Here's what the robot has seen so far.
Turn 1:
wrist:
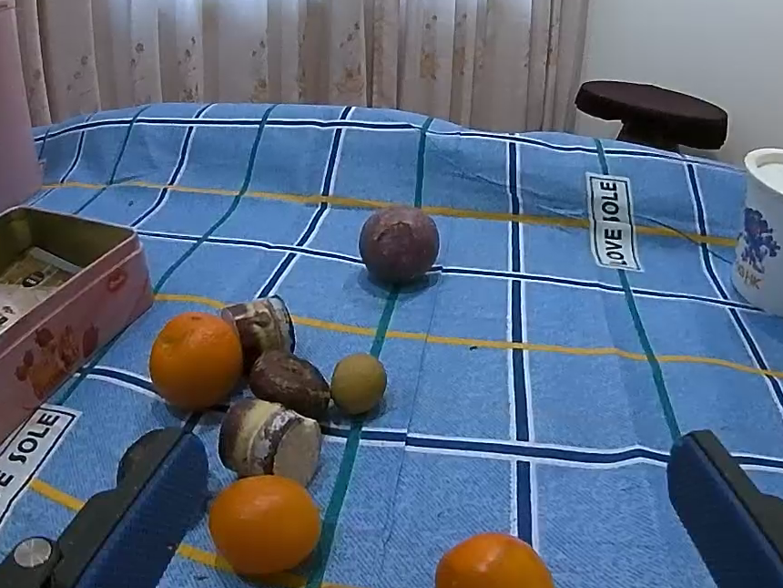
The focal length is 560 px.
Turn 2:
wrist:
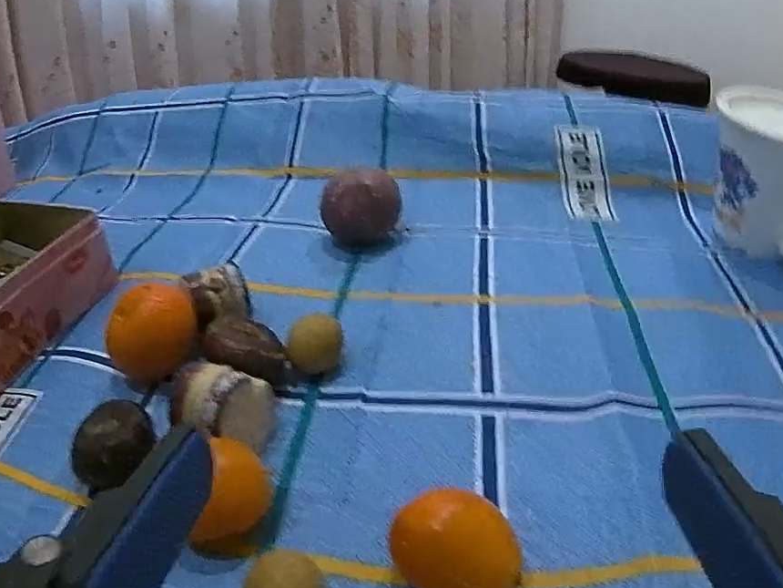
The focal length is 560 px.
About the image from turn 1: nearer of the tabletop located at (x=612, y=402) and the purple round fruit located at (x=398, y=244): the tabletop
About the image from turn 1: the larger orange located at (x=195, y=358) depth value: 234 millimetres
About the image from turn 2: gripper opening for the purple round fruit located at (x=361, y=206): 50 millimetres
